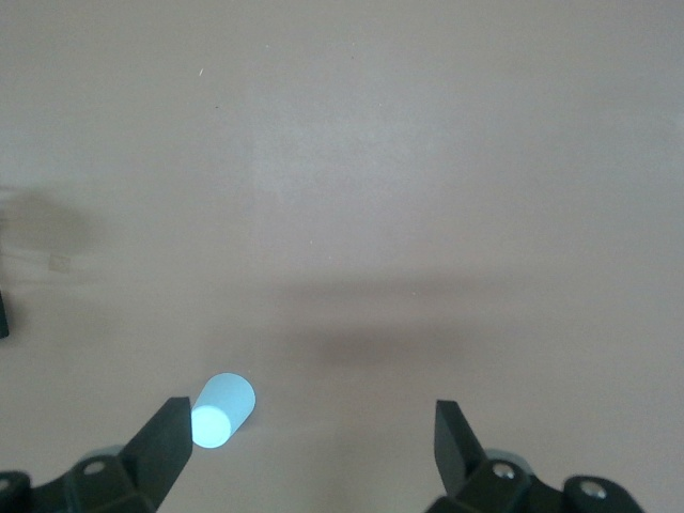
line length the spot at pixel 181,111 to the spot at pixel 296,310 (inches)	12.0
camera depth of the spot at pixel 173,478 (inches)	5.2
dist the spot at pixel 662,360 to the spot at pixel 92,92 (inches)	33.5
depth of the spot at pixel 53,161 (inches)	21.7
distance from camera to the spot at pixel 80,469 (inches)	4.2
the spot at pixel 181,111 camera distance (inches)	21.2
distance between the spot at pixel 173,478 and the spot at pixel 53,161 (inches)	22.6
